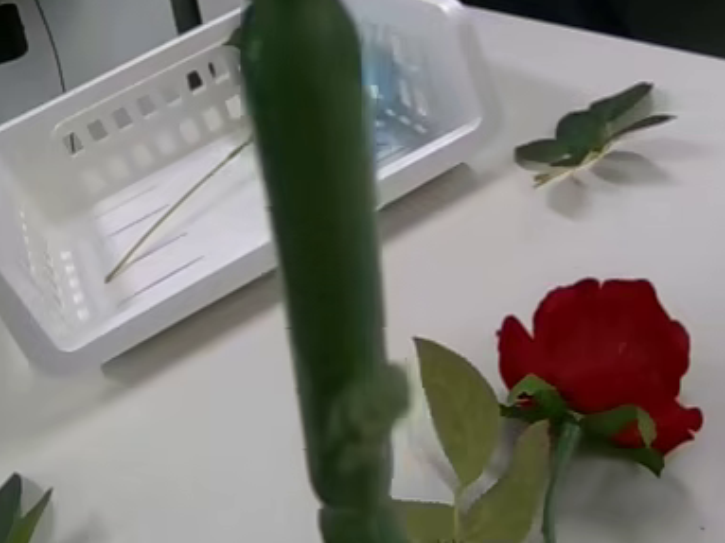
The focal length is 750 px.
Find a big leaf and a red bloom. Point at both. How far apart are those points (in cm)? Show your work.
Big leaf: at (466, 415), depth ≈ 33.1 cm
Red bloom: at (595, 347), depth ≈ 30.8 cm
Offset in the image plane ≈ 5.9 cm
Depth offset = 33.1 − 30.8 = 2.3 cm
Distance = √(offset in the image plane² + depth offset²) = √(5.9² + 2.3²) = 6.3 cm
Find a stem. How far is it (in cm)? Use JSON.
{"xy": [566, 439], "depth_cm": 31.3}
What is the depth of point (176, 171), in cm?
70.0
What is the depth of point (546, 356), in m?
0.316
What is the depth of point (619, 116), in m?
0.534
